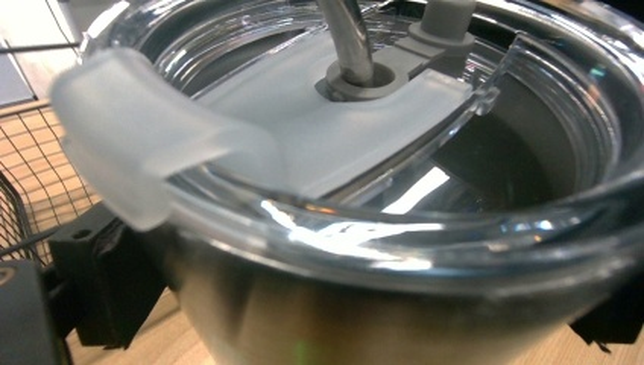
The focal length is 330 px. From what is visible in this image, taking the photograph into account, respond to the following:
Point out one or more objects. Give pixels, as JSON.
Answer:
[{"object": "clear plastic lid", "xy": [365, 190]}, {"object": "metal straw", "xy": [348, 38]}]

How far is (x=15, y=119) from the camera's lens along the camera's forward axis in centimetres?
36.7

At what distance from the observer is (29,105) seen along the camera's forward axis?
385mm

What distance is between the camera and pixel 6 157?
0.324 metres

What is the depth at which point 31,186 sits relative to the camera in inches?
12.00

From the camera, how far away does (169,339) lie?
0.207 metres

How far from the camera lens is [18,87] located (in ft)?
4.715

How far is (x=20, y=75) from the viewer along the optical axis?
1.469m

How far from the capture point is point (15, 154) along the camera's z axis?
12.92 inches
